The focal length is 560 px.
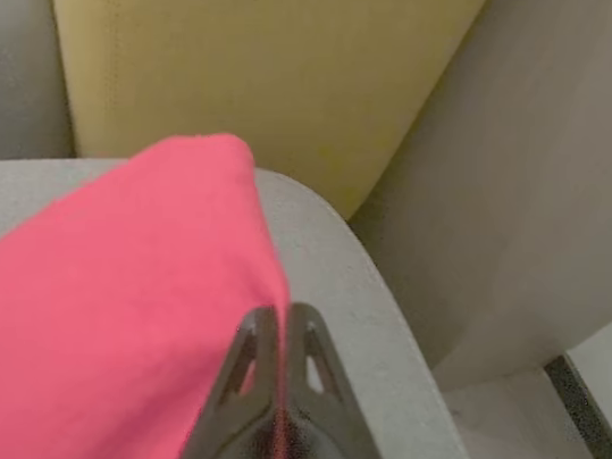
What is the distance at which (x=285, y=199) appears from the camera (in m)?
0.357

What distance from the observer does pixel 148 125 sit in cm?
42.6

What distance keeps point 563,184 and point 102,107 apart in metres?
0.356

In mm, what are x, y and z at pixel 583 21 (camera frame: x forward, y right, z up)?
(416, 195, 146)

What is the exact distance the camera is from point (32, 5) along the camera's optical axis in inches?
17.76

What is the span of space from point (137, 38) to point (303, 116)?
0.444ft

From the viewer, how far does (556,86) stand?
0.441 metres

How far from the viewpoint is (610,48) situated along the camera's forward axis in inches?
15.70

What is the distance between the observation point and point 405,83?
45.6 centimetres

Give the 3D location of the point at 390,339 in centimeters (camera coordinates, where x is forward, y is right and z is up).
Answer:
(29.4, 4.4, -5.8)

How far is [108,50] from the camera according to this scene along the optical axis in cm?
38.5

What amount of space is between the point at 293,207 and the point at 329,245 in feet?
0.121

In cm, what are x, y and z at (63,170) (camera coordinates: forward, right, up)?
(33.4, -14.7, 3.5)

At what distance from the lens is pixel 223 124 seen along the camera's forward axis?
0.429 metres

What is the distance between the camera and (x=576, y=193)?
0.434 metres
